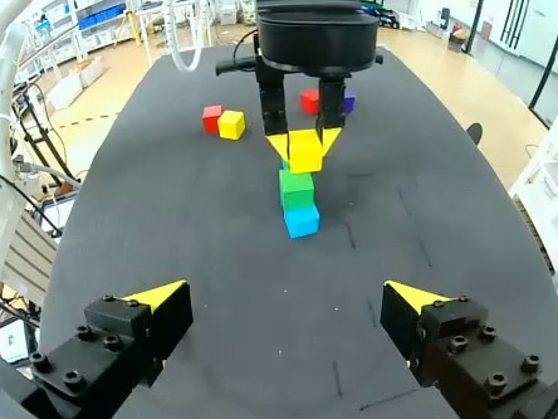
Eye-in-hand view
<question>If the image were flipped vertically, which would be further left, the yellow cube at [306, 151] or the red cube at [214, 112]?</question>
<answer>The red cube.</answer>
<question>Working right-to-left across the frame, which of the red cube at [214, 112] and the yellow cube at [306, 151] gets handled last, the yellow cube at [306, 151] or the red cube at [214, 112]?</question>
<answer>The red cube.</answer>
